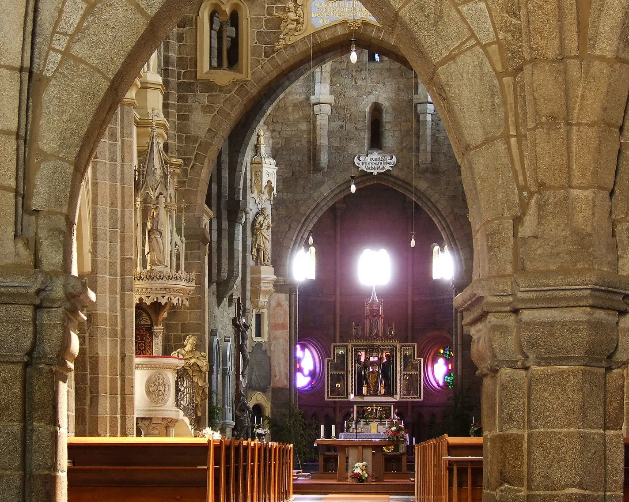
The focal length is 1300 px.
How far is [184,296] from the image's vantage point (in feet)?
52.4

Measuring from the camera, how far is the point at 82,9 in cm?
585

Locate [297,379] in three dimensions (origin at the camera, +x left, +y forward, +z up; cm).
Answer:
(38, 2999, -297)

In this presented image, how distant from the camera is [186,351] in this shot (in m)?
17.8

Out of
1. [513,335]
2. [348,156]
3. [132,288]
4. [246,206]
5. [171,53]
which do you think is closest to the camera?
[513,335]

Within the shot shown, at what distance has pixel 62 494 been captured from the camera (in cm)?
584

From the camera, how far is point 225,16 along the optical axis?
19.4m

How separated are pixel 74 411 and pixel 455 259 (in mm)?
14537

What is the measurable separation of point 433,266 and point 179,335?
1216 cm

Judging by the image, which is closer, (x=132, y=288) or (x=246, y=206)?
(x=132, y=288)

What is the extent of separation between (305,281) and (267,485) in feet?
55.6

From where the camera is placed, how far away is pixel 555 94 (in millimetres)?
5773

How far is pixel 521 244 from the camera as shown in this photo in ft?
19.0

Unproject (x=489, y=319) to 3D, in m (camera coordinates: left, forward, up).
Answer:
(-0.77, 5.77, -0.30)

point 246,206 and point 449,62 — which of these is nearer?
point 449,62

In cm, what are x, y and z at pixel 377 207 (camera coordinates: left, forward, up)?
(-147, 3079, 102)

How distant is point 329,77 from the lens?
26814 mm

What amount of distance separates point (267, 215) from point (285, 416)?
5.04m

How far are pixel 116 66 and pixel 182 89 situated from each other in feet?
43.8

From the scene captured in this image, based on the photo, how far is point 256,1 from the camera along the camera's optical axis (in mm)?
19590

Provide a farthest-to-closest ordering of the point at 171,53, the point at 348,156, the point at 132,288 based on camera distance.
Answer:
the point at 348,156, the point at 171,53, the point at 132,288

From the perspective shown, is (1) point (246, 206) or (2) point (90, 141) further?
(1) point (246, 206)

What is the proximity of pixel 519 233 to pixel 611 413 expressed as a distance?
2.87 feet
